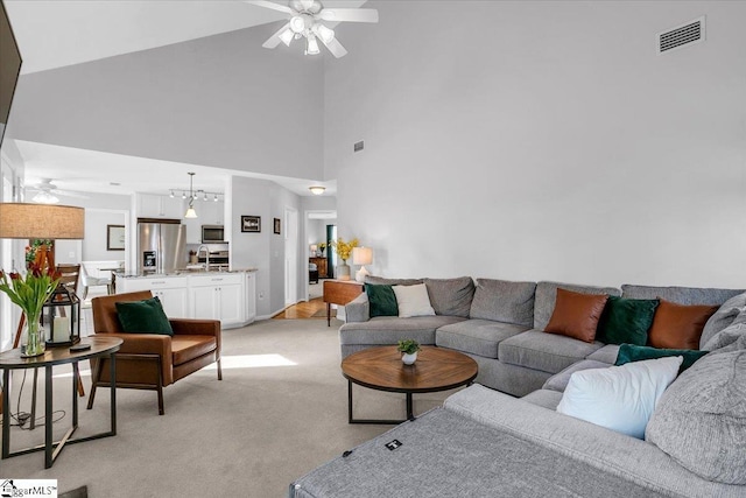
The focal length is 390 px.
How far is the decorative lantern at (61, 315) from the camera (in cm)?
245.7
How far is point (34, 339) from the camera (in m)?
2.20
